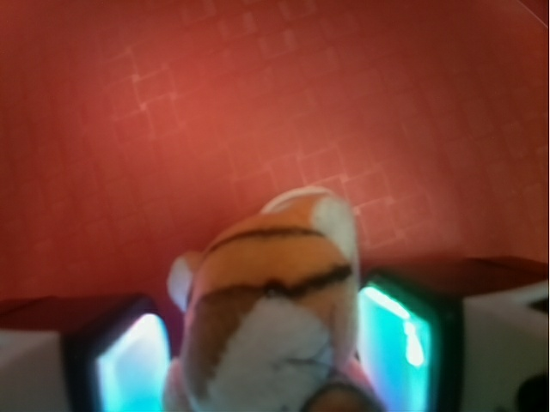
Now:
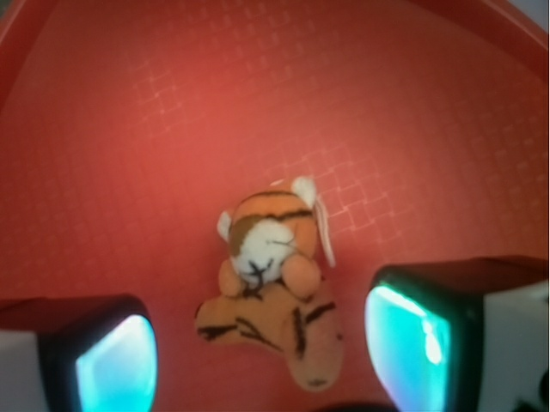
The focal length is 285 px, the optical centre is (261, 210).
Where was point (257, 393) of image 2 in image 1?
out of view
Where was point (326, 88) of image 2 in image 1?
[351, 71]
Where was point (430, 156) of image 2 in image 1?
[515, 193]
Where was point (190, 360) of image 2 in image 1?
out of view
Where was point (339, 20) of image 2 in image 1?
out of view
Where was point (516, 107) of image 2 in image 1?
out of view
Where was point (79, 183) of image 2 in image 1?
out of view
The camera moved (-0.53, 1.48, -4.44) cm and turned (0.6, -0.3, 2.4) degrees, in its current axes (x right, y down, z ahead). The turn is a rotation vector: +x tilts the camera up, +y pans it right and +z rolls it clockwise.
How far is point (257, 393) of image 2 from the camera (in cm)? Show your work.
Match in image 1: out of view, so can't triangulate
Estimated depth: about 10.7 cm
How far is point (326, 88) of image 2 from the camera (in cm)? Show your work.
Match in image 1: (351, 71)
Lens distortion: small
With the camera's turn undone = (351, 71) rotated by (-0.6, 0.3, -2.4) degrees = (346, 71)
Disparity in x = 346 - 326 = 20 px
Pixels from centre = 346 - 261 = 85 px
Depth = (focal length * move right - pixels from centre * move ahead) / disparity = (285 * (-0.53) - 85 * (-4.44)) / 20 = (-151.05 - (-377.4)) / 20 = 226.35 / 20 = 11.3 cm
